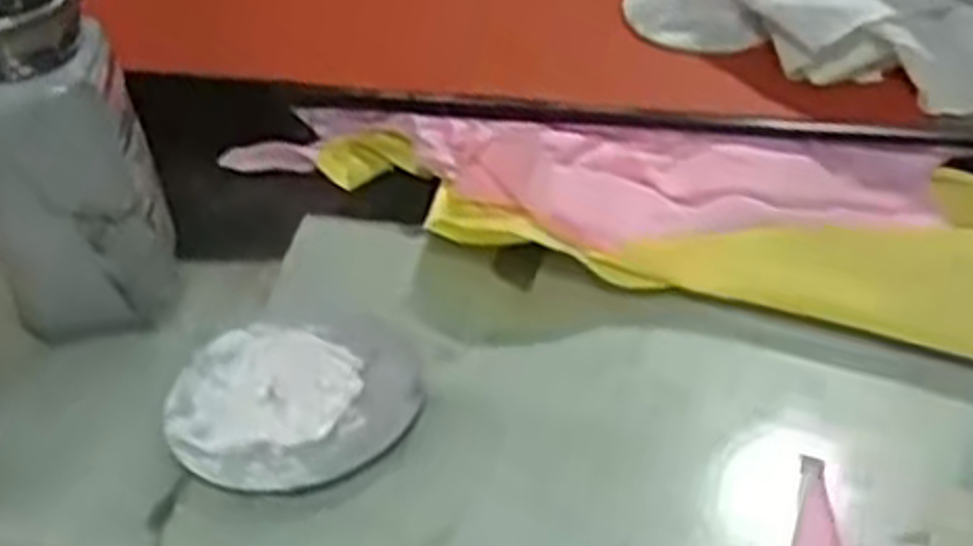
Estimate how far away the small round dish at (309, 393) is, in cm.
46.7
